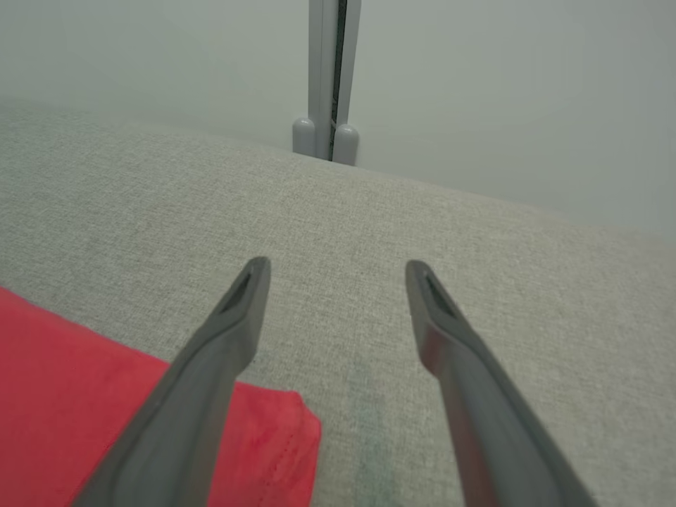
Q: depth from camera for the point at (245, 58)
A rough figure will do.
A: Around 48 cm.
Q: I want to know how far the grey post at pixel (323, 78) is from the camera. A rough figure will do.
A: Around 48 cm.
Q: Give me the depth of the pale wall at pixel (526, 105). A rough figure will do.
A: Around 43 cm.
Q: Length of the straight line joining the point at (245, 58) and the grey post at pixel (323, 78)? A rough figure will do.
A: Around 12 cm.
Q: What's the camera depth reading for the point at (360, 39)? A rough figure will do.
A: Around 43 cm.
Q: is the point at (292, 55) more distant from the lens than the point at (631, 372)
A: Yes.
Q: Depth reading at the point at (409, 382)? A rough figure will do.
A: Around 15 cm.
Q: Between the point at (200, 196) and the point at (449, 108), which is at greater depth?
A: The point at (449, 108).
